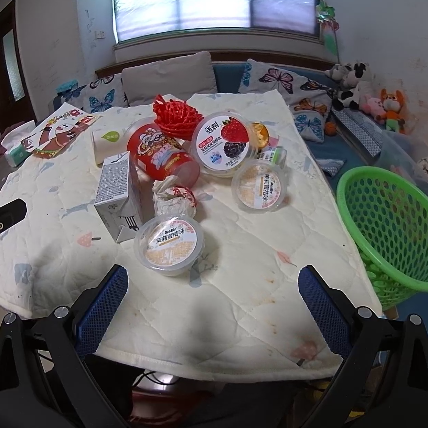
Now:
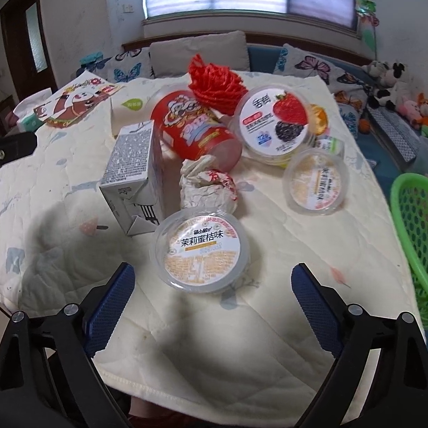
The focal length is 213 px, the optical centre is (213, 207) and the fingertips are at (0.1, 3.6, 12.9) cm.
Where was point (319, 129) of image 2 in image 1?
[262, 143]
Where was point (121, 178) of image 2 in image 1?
[109, 197]
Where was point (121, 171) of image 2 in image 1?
[109, 192]
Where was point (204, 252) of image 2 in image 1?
[172, 244]
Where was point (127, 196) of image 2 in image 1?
[114, 210]
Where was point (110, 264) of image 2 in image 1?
[106, 265]
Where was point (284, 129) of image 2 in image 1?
[230, 148]
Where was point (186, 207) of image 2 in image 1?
[158, 215]
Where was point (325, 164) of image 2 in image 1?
[266, 171]
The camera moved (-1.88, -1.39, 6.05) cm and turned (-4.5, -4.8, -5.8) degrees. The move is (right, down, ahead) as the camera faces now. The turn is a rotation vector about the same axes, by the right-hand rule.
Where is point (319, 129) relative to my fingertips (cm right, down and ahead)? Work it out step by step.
In image 1: (262, 143)
Lens distortion: too large to triangulate
Estimated depth ≈ 20.6 cm
Right of the camera ≈ 12.0 cm
Down from the camera ≈ -8.7 cm
Offset = (right, down, depth) - fingertips = (12.0, -8.7, 20.6) - (0.1, 3.6, 12.9) = (11.9, -12.3, 7.7) cm
If I closed now, would that point be between the fingertips? no
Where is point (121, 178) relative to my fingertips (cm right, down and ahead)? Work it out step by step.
In image 1: (109, 197)
Lens distortion: too large to triangulate
Estimated depth ≈ 14.8 cm
Right of the camera ≈ -6.8 cm
Down from the camera ≈ -2.1 cm
Offset = (right, down, depth) - fingertips = (-6.8, -2.1, 14.8) - (0.1, 3.6, 12.9) = (-6.9, -5.7, 1.9) cm
If I closed now, would that point be between the fingertips? no
